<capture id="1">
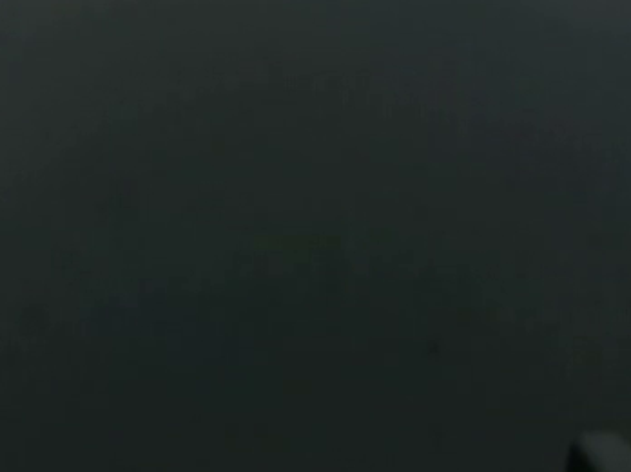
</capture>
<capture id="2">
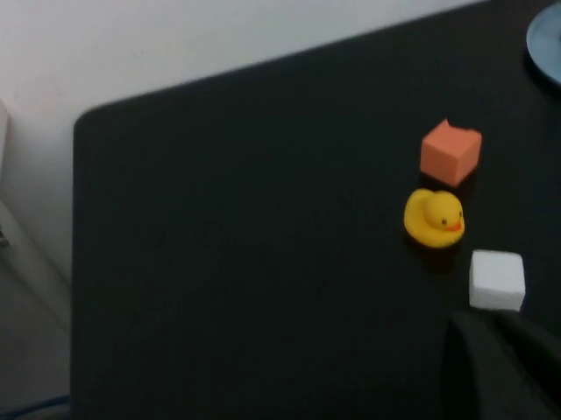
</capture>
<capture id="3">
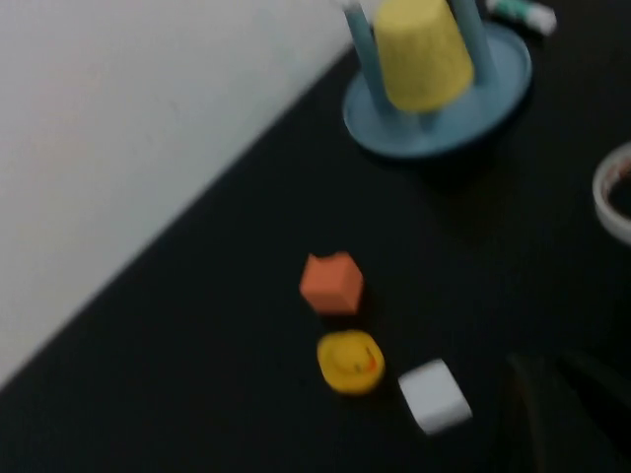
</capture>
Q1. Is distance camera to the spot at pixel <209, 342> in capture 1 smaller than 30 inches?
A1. Yep

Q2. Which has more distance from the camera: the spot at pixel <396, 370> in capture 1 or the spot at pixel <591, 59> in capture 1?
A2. The spot at pixel <591, 59> in capture 1

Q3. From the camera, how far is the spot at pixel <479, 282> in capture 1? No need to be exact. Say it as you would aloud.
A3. Eighteen inches

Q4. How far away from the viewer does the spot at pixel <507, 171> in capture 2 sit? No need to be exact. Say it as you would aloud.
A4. Nineteen inches

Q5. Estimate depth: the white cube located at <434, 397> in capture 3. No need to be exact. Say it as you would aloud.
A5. Sixteen inches

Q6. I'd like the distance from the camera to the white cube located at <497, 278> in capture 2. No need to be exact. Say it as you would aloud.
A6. Fifteen inches

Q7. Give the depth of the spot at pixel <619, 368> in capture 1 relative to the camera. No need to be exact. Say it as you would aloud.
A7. Sixteen inches

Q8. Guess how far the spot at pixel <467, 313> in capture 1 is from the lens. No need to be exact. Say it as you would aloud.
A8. Seventeen inches

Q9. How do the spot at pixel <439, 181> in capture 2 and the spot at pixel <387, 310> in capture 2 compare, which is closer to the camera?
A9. The spot at pixel <387, 310> in capture 2

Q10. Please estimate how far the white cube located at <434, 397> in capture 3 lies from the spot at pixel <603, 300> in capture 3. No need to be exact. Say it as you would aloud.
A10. Five inches

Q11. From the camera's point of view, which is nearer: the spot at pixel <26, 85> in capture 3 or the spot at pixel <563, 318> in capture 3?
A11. The spot at pixel <563, 318> in capture 3

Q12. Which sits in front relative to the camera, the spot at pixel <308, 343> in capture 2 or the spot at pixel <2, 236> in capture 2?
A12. The spot at pixel <308, 343> in capture 2

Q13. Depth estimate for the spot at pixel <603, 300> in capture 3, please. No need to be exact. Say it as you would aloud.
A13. Seventeen inches

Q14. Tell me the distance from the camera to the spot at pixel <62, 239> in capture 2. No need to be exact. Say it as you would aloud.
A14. Thirty-one inches

